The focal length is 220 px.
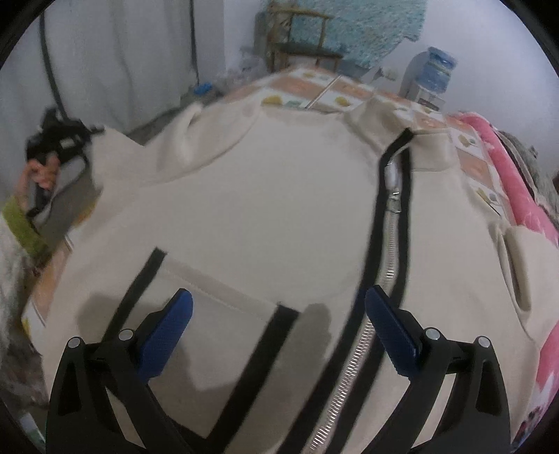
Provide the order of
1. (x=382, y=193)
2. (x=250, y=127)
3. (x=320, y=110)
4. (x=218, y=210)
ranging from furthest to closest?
(x=320, y=110) → (x=250, y=127) → (x=382, y=193) → (x=218, y=210)

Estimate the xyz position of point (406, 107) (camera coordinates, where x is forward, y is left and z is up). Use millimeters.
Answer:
(384, -313, 298)

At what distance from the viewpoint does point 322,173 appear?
0.202m

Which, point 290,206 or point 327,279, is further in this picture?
point 290,206

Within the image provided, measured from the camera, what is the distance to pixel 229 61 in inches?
48.80

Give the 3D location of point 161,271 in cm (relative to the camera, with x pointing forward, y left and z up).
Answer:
(14.1, 8.5, -3.0)

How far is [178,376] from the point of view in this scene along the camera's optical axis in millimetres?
105

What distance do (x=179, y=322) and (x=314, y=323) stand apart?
0.280ft

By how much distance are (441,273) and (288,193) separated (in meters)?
0.161

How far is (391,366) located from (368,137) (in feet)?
0.796

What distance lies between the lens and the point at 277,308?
13.5 cm

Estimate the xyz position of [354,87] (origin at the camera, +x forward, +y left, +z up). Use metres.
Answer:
(0.394, -0.180, 0.331)

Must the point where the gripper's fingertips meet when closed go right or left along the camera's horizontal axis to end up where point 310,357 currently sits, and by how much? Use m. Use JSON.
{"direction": "right", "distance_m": 0.020}

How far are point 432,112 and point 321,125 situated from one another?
0.413 m

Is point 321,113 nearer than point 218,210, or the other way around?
point 218,210

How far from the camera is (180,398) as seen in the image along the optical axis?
0.096 metres

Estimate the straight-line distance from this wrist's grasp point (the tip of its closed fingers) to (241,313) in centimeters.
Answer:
3.0

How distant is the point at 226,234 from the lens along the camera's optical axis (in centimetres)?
15.9

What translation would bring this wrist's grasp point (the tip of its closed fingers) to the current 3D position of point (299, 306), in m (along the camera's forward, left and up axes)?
(0.007, -0.014, -0.014)

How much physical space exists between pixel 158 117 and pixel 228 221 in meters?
1.409

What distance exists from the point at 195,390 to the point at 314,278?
0.371 ft

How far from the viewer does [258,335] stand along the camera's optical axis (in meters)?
0.125

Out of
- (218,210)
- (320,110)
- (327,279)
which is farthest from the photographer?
(320,110)

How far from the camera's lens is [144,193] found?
0.176 m

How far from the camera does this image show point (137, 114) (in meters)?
0.958

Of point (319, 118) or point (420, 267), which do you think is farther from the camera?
point (319, 118)

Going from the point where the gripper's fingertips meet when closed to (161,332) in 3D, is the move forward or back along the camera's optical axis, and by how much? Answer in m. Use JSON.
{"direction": "back", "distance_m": 0.057}
